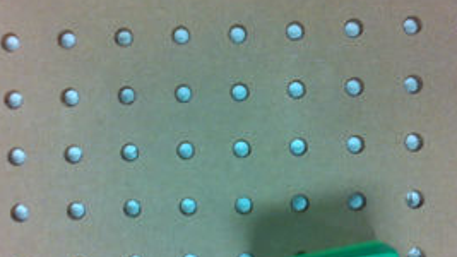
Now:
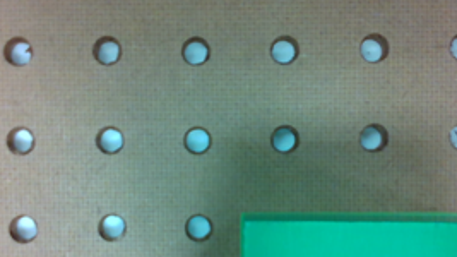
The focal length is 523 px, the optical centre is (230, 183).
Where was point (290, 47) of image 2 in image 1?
[301, 143]
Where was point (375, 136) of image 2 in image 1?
[358, 199]
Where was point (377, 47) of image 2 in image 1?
[357, 142]
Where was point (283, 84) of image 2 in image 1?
[297, 168]
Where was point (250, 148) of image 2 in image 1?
[278, 209]
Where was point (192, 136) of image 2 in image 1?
[240, 201]
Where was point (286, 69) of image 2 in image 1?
[299, 158]
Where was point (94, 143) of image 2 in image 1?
[178, 208]
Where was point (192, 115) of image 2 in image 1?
[240, 189]
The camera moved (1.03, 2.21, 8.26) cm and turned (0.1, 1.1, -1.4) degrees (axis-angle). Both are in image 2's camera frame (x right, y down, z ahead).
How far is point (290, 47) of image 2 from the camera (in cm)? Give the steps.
In image 1: (301, 143)
Lens distortion: small
Corrected for the turn = (301, 143) rotated by (-0.1, -1.1, 1.4) degrees = (292, 146)
Disparity in y = 146 - 47 = 99 px
Pixels from centre = 146 - 183 = -37 px
Depth = (focal length * move down - pixels from centre * move ahead) / disparity = (523 * 2.21 - (-37) * 8.26) / 99 = (1155.83 - (-305.62)) / 99 = 1461.45 / 99 = 14.8 cm
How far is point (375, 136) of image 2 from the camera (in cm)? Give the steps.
In image 1: (358, 199)
Lens distortion: small
Corrected for the turn = (358, 199) rotated by (-0.1, -1.1, 1.4) degrees = (347, 203)
Disparity in y = 203 - 136 = 67 px
Pixels from centre = 203 - 183 = 20 px
Depth = (focal length * move down - pixels from centre * move ahead) / disparity = (523 * 2.21 - 20 * 8.26) / 67 = (1155.83 - 165.2) / 67 = 990.63 / 67 = 14.8 cm
